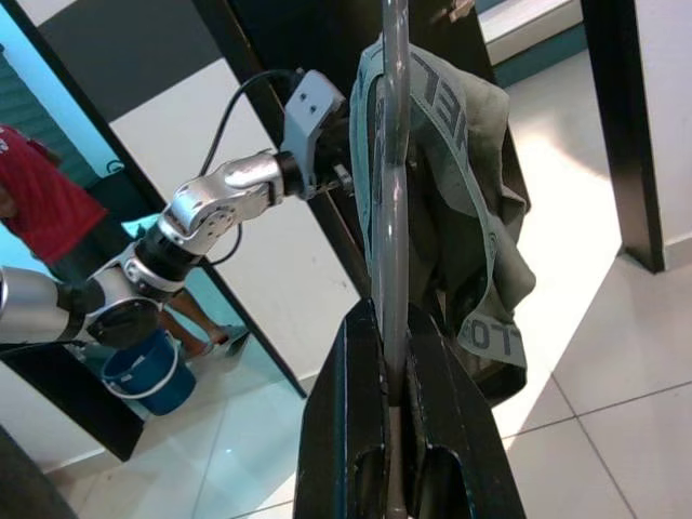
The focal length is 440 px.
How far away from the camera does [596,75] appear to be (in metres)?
0.982

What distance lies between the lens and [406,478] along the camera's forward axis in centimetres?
7.1

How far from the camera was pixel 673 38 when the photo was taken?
87.6 cm

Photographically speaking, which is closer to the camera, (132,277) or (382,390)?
(382,390)

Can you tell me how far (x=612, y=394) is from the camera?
92.4 centimetres

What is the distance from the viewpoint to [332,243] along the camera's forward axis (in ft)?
3.460

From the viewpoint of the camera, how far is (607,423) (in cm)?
89.8

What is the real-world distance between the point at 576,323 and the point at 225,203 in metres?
0.969

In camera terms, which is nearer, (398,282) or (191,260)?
(398,282)

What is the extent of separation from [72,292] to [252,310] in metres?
0.748

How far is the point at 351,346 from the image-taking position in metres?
0.078

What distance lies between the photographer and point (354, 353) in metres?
0.077

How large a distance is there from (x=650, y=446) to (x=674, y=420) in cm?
7.2

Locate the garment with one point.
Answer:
[470, 207]

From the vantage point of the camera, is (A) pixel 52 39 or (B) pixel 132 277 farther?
(A) pixel 52 39

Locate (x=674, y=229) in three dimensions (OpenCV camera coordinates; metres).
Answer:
(0.790, -0.059, 1.016)

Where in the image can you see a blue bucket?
[142, 369]

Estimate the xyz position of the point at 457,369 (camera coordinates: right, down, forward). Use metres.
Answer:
(0.021, 0.020, 0.077)

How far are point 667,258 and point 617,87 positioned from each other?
0.426m
